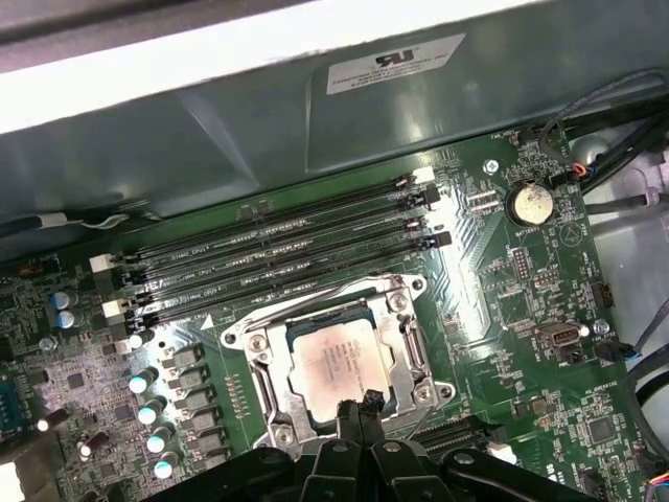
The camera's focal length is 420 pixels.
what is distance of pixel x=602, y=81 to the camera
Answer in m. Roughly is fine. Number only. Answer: 0.17
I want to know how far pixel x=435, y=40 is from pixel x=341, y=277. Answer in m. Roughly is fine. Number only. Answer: 0.13
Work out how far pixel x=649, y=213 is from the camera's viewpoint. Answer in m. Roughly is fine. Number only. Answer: 0.23
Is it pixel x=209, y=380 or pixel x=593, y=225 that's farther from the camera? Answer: pixel x=593, y=225
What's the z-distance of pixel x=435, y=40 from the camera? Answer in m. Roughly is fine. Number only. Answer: 0.09
